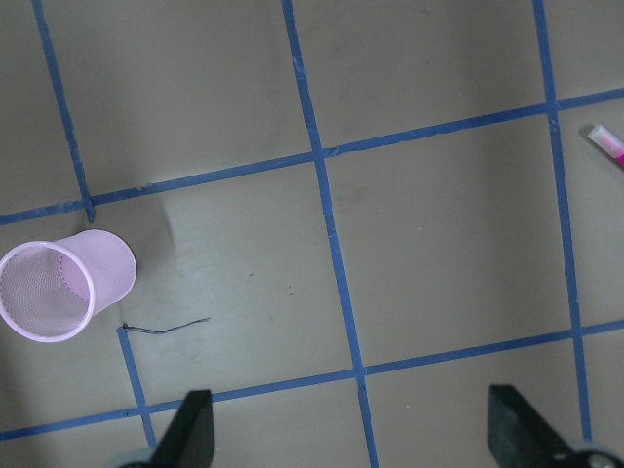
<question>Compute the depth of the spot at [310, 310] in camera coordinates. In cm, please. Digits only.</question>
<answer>48.6</answer>
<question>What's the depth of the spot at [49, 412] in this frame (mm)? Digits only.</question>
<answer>512</answer>
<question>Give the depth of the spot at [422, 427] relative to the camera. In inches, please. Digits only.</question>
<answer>19.9</answer>
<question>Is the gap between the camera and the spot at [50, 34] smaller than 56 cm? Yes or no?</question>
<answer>yes</answer>
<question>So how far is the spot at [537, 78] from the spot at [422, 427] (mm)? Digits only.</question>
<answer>386</answer>
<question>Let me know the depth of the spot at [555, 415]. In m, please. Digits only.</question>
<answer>0.499</answer>
